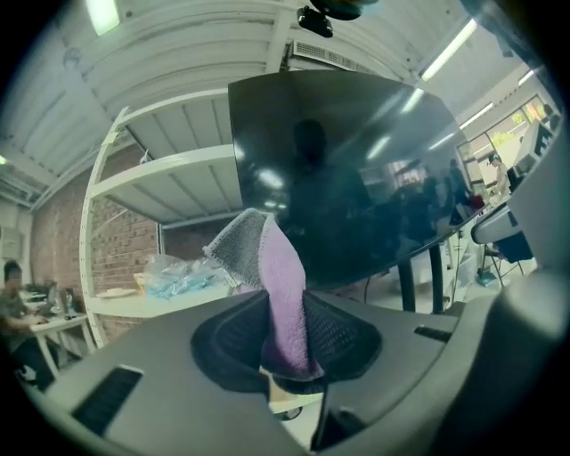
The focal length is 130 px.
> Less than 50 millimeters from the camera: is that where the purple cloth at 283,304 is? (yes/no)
no
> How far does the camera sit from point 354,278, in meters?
about 0.270 meters
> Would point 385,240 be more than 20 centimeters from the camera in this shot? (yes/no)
yes
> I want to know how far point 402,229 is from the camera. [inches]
about 11.0 inches
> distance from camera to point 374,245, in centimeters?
about 27.7 centimeters
